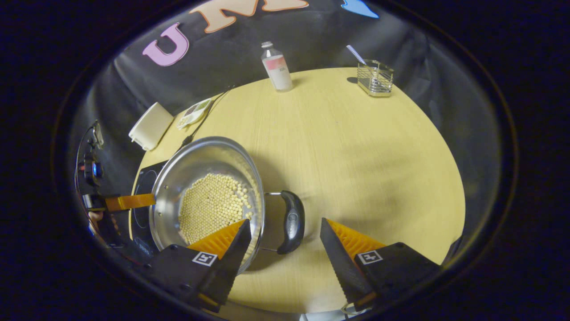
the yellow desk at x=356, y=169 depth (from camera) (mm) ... 217
